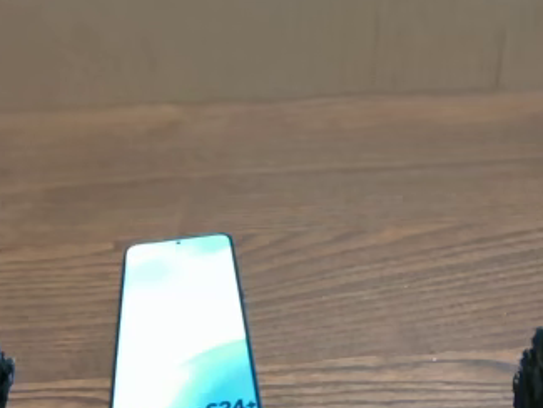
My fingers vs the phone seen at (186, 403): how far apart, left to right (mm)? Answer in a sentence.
The left-right offset of the phone with respect to the end effector is 41 millimeters to the left.
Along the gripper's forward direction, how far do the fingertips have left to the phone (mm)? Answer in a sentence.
Along the tool axis, the phone sits beyond the tool tip by 121 millimeters.
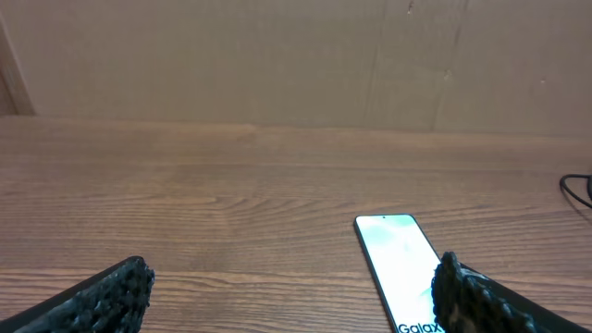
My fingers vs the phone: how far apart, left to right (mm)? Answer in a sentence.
The left-right offset of the phone with respect to the end effector is 110 millimeters to the right.
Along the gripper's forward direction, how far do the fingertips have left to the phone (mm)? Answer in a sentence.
Along the tool axis, the phone sits beyond the tool tip by 170 millimeters.
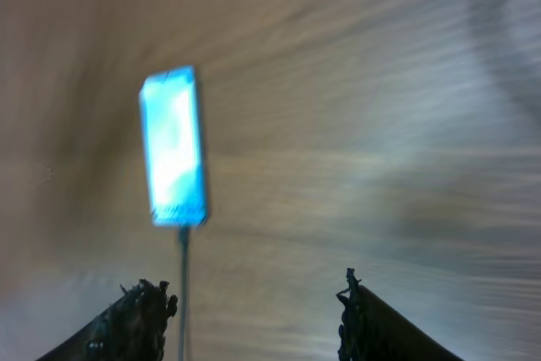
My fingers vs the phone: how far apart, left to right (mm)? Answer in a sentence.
The left-right offset of the phone with respect to the end effector is 92 millimeters to the left.
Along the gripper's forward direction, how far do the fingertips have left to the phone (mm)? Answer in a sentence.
Along the tool axis, the phone sits beyond the tool tip by 262 millimeters.
